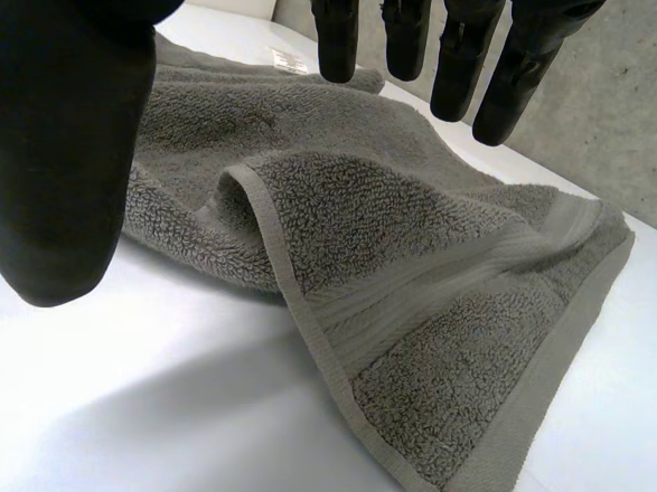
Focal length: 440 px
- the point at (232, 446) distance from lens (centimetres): 14.6
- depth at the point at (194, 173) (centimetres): 25.5
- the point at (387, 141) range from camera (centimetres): 37.5
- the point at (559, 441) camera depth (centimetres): 20.1
